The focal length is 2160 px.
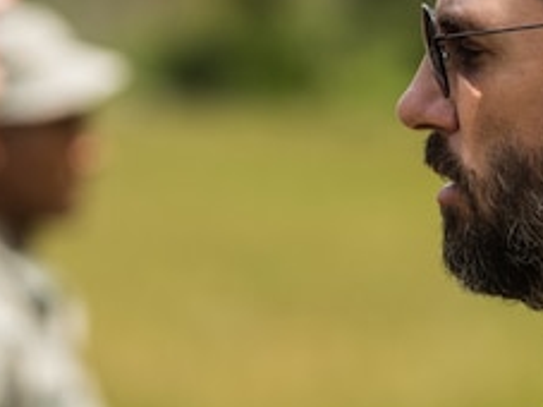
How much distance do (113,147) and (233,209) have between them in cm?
376

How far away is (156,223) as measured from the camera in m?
18.9

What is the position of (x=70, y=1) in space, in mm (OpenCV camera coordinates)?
(-2302, -2315, 24736)

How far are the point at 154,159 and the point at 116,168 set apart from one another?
0.44 metres

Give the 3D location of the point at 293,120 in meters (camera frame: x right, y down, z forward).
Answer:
(0.25, -0.95, 24.84)

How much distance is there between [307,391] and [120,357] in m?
1.47

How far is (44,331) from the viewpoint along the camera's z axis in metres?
6.70

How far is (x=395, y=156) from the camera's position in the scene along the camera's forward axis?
64.2 feet

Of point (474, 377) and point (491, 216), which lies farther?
point (474, 377)

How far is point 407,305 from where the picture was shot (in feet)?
53.1

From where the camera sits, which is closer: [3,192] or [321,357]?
[3,192]

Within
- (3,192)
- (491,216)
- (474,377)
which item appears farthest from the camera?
(474,377)

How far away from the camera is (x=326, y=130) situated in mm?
22770

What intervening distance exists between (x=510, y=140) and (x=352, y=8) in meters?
25.0

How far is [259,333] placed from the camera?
610 inches

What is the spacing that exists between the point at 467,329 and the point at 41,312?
8.80 metres

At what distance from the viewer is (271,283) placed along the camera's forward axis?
1699 cm

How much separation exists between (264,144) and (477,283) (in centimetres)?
1969

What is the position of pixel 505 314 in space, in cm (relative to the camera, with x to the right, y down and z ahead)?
(166, 79, 1539)

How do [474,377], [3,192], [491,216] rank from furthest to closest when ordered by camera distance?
[474,377]
[3,192]
[491,216]

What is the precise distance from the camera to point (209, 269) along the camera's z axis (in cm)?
1760

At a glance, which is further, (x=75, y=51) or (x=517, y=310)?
(x=517, y=310)

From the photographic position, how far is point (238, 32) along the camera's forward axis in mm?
29959
